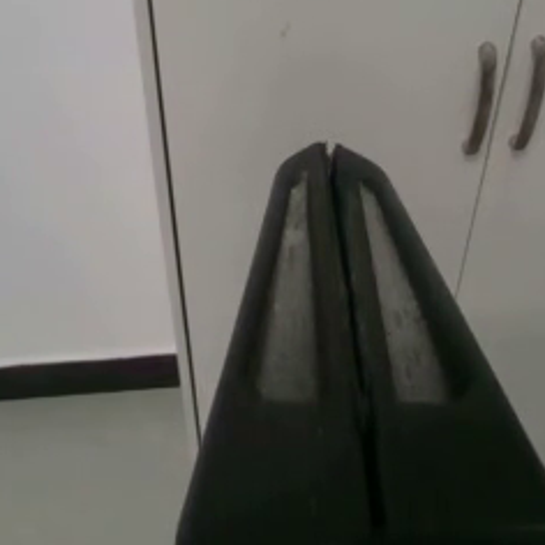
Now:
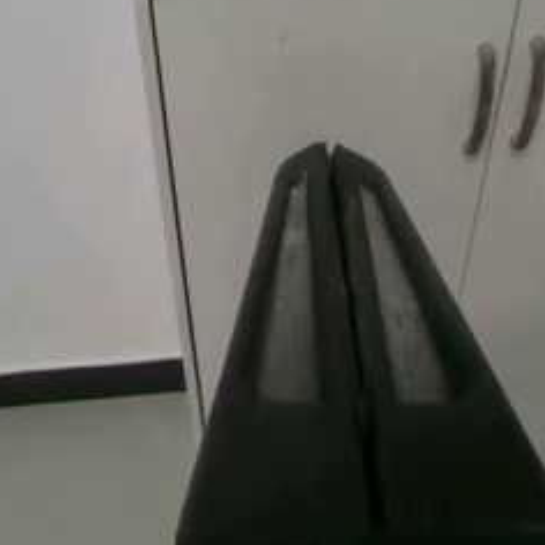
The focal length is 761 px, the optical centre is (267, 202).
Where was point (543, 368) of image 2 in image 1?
[538, 369]
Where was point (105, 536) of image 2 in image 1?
[96, 532]
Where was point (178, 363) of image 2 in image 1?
[173, 359]
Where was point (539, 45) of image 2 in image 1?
[540, 45]
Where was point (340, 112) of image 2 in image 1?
[338, 111]
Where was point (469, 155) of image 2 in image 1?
[468, 156]
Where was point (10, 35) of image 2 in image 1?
[6, 28]
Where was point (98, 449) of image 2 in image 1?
[90, 444]
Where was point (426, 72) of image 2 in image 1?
[426, 72]
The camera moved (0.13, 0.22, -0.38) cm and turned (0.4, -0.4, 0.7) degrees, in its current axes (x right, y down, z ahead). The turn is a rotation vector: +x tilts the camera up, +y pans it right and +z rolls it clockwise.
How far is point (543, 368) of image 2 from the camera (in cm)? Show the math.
Match in image 1: (538, 369)
Lens distortion: small
With the camera's turn undone = (538, 369) rotated by (-0.4, 0.4, -0.7) degrees = (546, 372)
Parallax in y = 372 − 368 = 4 px, too small to triangulate
Estimated depth ≈ 73.3 cm
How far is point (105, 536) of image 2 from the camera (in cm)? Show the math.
Match in image 1: (96, 532)
Lens distortion: small
With the camera's turn undone = (96, 532) rotated by (-0.4, 0.4, -0.7) degrees = (105, 540)
Parallax in y = 540 − 536 = 4 px, too small to triangulate
Estimated depth ≈ 94.0 cm
